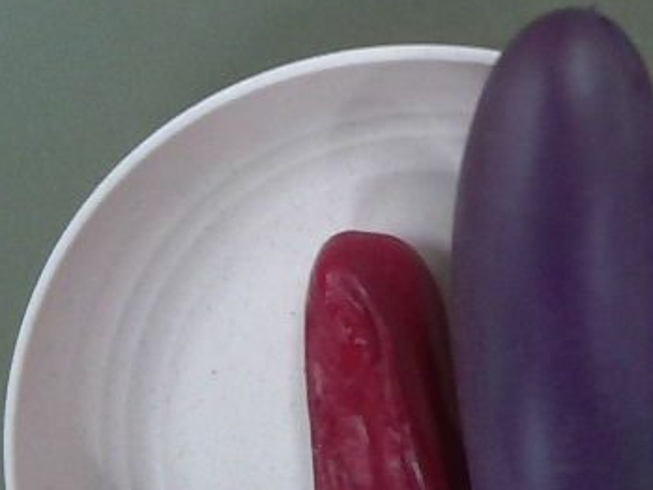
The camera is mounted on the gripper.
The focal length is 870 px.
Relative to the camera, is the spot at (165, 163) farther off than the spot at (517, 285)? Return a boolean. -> True
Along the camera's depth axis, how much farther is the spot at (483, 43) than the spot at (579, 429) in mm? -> 49
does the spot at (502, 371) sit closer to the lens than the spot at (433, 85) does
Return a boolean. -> True
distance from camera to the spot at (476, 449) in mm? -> 159
